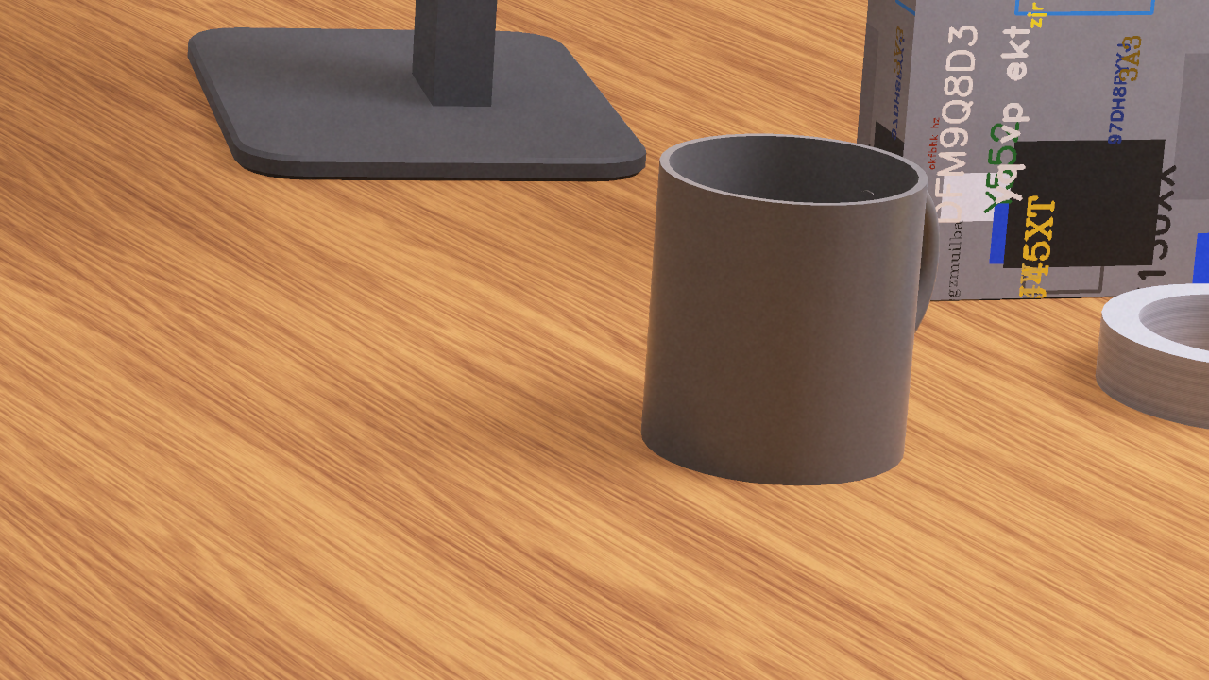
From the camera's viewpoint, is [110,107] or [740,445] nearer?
[740,445]

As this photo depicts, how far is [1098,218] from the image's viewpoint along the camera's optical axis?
65.53 inches

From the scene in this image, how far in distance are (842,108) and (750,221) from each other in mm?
519

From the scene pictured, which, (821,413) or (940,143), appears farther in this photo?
(940,143)

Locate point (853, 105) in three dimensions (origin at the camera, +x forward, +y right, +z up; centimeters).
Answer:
(193.9, 11.0, 10.3)

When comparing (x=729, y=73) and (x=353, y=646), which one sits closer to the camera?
(x=353, y=646)

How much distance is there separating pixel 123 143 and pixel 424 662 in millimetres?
573

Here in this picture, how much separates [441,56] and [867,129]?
0.245 meters

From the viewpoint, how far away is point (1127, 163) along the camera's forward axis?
1661 millimetres

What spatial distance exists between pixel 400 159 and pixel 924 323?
25.4 cm

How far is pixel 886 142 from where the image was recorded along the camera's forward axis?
165.2 cm

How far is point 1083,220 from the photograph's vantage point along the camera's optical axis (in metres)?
1.663

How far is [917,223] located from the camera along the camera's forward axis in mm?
1446

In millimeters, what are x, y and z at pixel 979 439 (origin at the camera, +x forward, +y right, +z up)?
(1503, 128, -34)

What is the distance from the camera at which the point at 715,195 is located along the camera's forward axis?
1.425m

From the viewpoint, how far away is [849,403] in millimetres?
1442

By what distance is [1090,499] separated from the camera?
145.1cm
